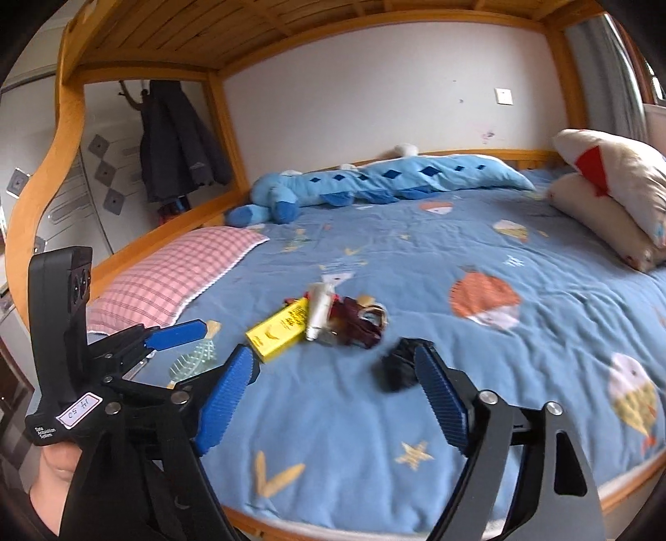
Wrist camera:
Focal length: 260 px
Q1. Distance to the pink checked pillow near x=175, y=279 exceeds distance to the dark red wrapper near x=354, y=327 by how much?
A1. Around 24.3 cm.

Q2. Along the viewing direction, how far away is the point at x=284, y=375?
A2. Around 36.0 cm.

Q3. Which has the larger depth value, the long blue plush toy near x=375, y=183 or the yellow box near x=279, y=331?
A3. The long blue plush toy.

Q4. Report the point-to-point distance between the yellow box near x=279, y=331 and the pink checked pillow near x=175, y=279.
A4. Around 41.1 cm.

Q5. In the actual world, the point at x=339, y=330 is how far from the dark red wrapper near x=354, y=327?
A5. Around 3.0 cm.

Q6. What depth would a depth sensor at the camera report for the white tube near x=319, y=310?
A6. Around 39.7 cm.

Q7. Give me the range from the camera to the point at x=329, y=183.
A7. Around 115.7 cm.

